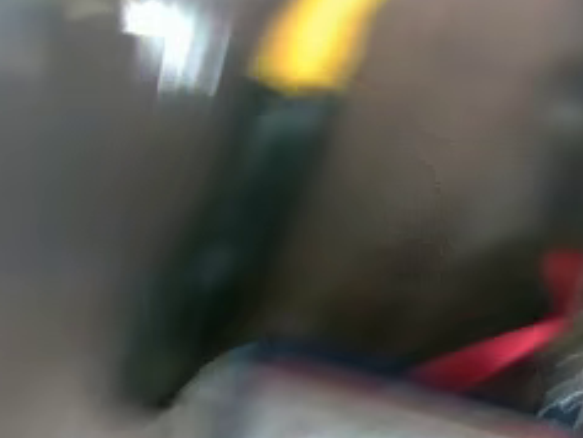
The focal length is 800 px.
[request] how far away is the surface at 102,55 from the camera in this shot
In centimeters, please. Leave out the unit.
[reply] 18.8
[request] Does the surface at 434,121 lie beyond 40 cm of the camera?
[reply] nope
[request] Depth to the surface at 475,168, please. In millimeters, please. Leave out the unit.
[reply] 163
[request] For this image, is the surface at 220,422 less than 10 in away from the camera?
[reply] yep
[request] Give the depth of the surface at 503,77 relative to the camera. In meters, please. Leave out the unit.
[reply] 0.160
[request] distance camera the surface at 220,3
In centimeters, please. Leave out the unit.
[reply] 17.8
